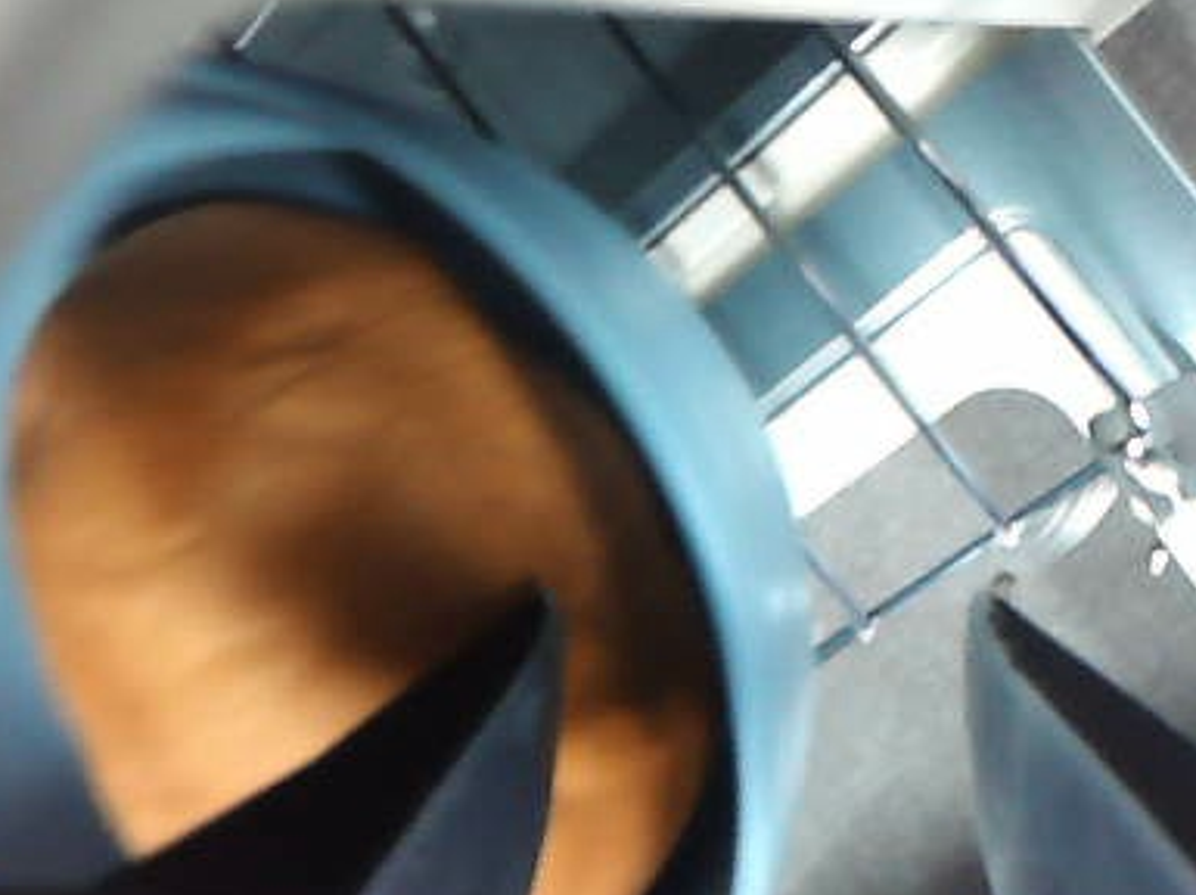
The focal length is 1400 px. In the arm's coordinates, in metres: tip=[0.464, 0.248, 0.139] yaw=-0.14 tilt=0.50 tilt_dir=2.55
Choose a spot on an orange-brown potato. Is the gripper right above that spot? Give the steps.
Orange-brown potato: at (296, 470)
Going straight down, the gripper lands at: (778, 629)
Offset right in the image ≈ -0.040 m
Offset up in the image ≈ 0.016 m
Image right, in the arm's axes = (cos(yaw), sin(yaw)) = (cos(-0.14), sin(-0.14)) = (0.990, -0.140)
Image up, in the arm's axes = (-sin(yaw), cos(yaw)) = (0.140, 0.990)
Move = offset right × image right + offset up × image up = -0.040 × (0.990, -0.140) + 0.016 × (0.140, 0.990) = (-0.037, 0.021) m
Goal = tip + move = (0.464, 0.248) + (-0.037, 0.021) = (0.427, 0.269) m
Distance to move = √((-0.037)² + 0.021²) = 0.043 m
Lined up (within 0.02 m)? 0.043 ≥ 0.02, so no
